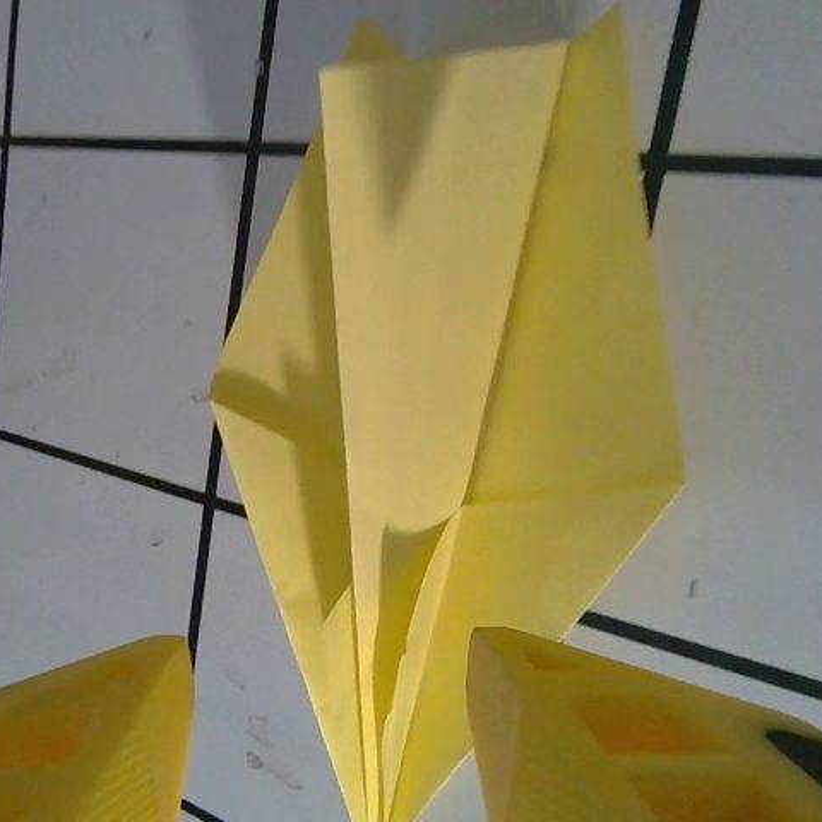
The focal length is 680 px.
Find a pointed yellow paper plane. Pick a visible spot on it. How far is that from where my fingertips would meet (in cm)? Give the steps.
Where the fingertips would meet: pixel (326, 667), depth ≈ 9.3 cm
Pointed yellow paper plane: pixel (476, 446), depth ≈ 15.7 cm
Forward = object depth − fingertip depth = 15.7 − 9.3 = 6.4 cm
Right of the fingertips ≈ 3.6 cm
Down from the fingertips ≈ -2.8 cm
Total distance = √(forward² + right² + down²) = √(6.4² + 3.6² + (-2.8)²) = 7.9 cm
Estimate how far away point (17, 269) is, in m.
0.228
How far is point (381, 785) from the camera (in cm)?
16.0
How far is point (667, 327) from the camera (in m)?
0.141
